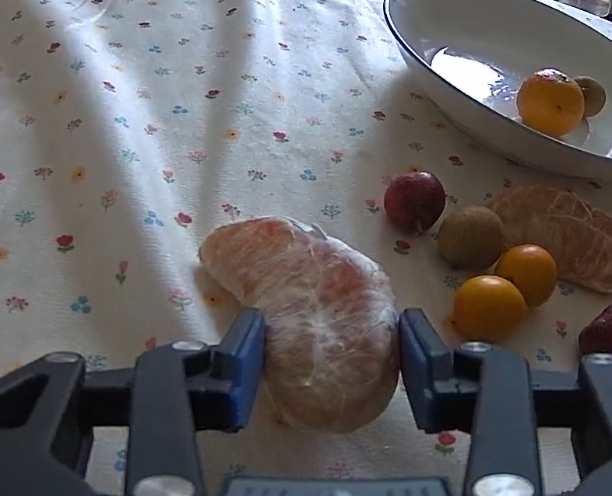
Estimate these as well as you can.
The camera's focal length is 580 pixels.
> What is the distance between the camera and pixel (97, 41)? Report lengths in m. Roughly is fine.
0.29 m
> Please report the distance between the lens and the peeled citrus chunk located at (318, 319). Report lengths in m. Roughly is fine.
0.14 m
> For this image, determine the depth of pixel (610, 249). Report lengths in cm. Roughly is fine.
24 cm
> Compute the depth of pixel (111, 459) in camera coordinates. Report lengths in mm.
152 mm
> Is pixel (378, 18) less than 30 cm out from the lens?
Nope
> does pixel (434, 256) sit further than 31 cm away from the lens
Nope
